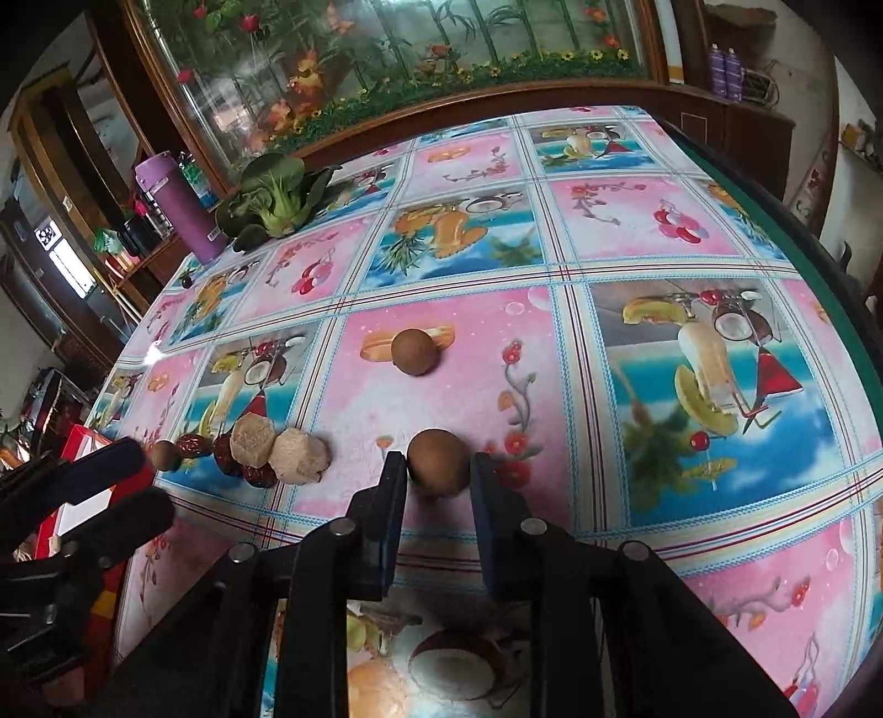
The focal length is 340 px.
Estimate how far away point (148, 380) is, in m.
0.284
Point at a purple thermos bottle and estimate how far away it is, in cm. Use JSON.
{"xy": [182, 195], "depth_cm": 36.0}
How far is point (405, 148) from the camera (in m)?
0.395
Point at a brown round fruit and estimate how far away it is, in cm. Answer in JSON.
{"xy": [436, 454], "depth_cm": 11.7}
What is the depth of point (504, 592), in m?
0.065
